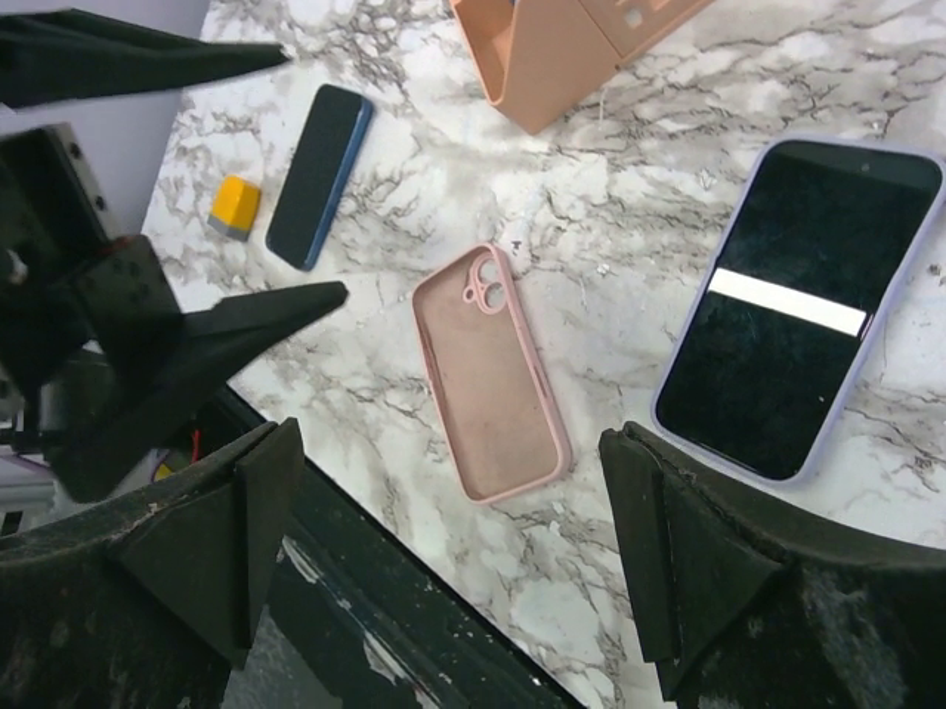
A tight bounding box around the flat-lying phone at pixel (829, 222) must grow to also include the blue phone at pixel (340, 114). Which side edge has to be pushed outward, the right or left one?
left
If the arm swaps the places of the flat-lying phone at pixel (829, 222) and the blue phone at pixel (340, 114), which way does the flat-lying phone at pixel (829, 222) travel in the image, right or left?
left
